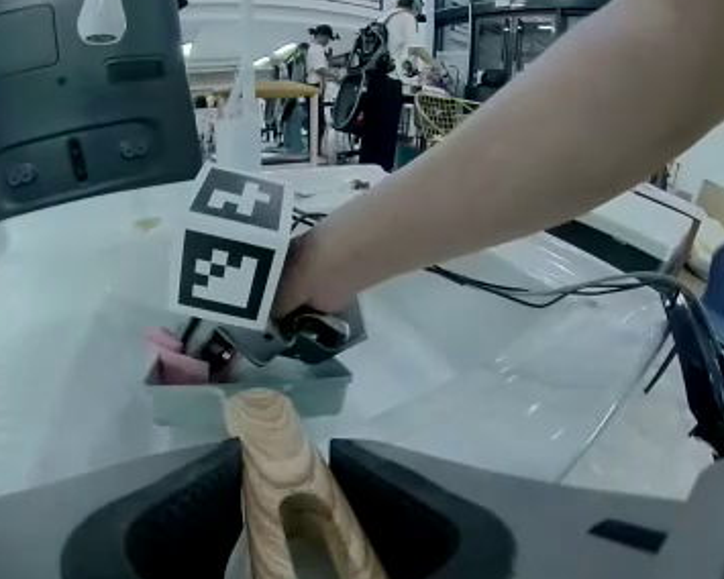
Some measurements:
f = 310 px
The pink scrubber at (174, 363) and point (202, 261) are 11 centimetres apart.
Straight-line distance, point (119, 62) to point (410, 213): 66 centimetres.
Out of point (119, 62) and the pink scrubber at (174, 363), closest to the camera is the pink scrubber at (174, 363).
The Euclidean distance from point (43, 235) to point (241, 292) measures 34 centimetres.
Between point (119, 241) and point (241, 292), the one that lies farther from the camera is point (119, 241).
